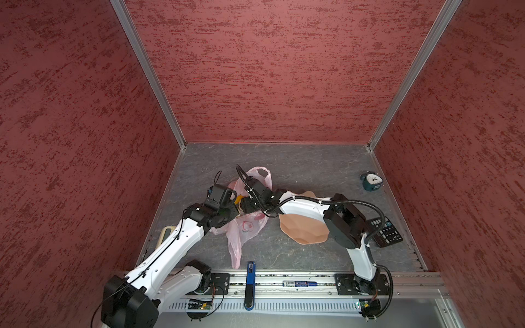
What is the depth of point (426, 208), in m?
0.855
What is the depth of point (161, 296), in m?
0.479
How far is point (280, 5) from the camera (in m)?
0.719
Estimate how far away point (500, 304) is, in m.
0.581
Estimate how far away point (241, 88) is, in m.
0.979
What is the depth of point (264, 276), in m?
0.789
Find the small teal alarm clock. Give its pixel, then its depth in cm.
(372, 181), 101.7 cm
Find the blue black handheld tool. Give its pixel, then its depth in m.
(249, 304), 0.671 m
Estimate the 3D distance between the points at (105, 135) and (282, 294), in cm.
85.1
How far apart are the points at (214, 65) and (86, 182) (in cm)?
65.6
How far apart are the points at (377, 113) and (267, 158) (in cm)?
66.7
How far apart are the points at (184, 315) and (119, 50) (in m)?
1.001
